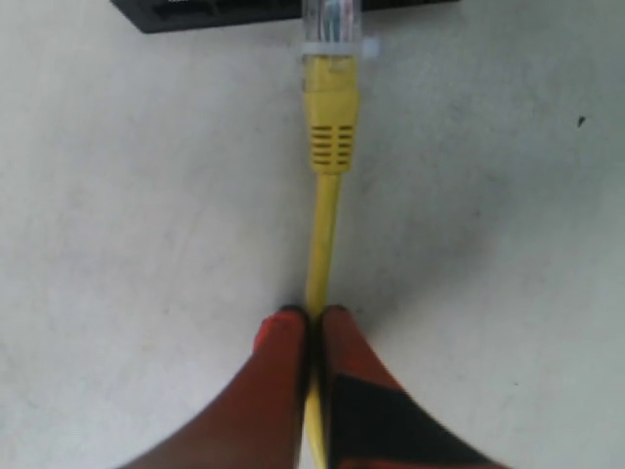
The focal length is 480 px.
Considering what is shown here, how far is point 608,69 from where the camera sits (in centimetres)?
12.7

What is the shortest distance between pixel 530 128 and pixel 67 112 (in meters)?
0.12

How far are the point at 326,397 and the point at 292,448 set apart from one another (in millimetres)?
28

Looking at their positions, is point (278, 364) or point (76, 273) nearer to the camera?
point (278, 364)

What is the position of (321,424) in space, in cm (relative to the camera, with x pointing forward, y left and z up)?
(10.5, -0.2, -4.6)

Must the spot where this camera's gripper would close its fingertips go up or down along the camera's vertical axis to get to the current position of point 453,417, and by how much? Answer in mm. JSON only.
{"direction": "down", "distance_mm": 23}

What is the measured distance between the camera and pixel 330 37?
99 millimetres

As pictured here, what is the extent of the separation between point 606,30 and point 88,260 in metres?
0.15

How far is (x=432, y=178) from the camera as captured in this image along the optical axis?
127 millimetres

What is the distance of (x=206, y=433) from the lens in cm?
6.5

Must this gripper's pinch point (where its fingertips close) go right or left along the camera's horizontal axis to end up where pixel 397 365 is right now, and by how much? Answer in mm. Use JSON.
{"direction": "right", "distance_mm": 21}

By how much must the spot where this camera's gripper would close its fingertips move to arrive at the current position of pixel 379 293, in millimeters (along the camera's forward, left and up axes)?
(8, -16, 10)

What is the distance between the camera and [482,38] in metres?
0.13

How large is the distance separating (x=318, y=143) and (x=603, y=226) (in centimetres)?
8.1

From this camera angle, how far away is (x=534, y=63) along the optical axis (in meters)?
0.13

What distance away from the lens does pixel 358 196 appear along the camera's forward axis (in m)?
0.13

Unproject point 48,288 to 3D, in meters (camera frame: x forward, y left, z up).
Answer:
(0.125, 0.067, -0.019)

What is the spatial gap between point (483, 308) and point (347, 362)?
0.186ft

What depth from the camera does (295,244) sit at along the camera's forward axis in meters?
0.13

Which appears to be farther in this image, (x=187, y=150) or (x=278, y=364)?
(x=187, y=150)

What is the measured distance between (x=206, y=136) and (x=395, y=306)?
6.7 centimetres

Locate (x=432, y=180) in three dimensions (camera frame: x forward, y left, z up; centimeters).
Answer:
(12.7, -3.2, 0.9)

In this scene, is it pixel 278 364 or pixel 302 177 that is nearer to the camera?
pixel 278 364

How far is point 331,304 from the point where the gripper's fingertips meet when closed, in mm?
11

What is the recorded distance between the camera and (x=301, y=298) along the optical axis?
12.7 cm
